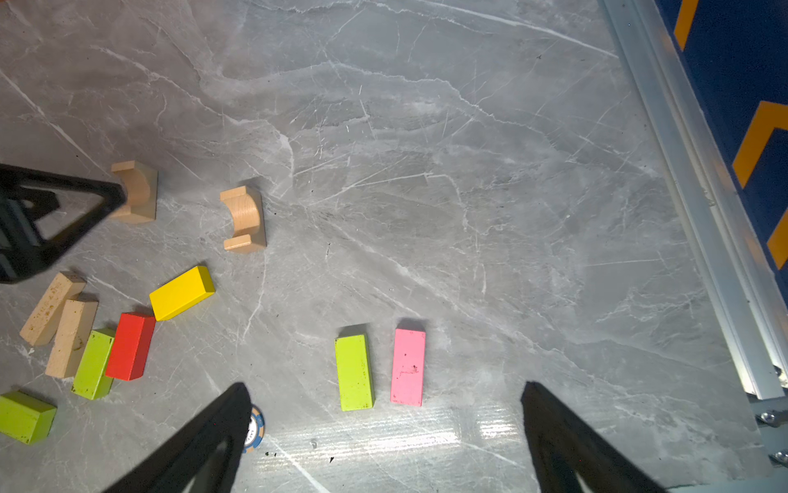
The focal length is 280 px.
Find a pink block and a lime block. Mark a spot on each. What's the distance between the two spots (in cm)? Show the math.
Pink block: at (407, 367), depth ≈ 25.1 cm
Lime block: at (354, 371), depth ≈ 25.6 cm
Gap across the image ≈ 4.9 cm
Depth gap = 25.6 - 25.1 = 0.5 cm
Distance = √(gap across the image² + depth gap²) = √(4.9² + 0.5²) = 4.9 cm
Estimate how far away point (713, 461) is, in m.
0.23
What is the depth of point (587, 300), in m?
0.26
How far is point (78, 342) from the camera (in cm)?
30.1
